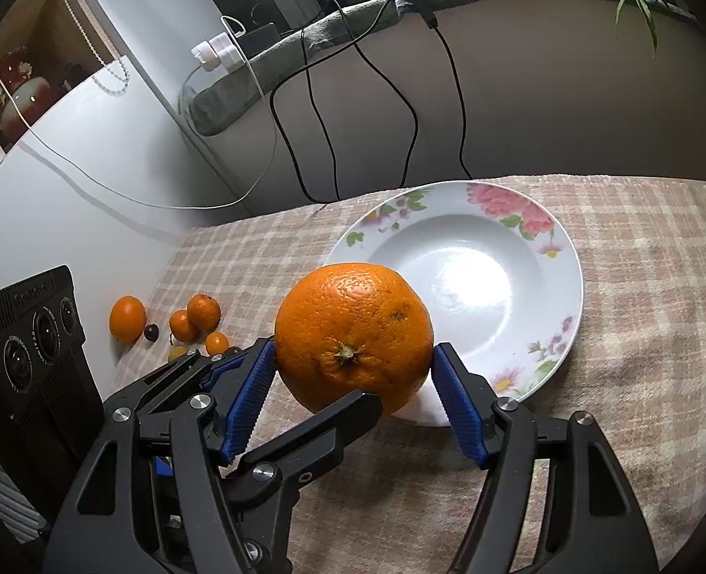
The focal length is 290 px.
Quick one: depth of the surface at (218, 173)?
530 mm.
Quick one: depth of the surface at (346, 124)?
369 mm.
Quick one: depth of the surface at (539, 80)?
220 mm.
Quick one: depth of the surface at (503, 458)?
53 mm.
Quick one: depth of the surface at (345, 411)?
90 mm.
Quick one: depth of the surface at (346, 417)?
91 mm.
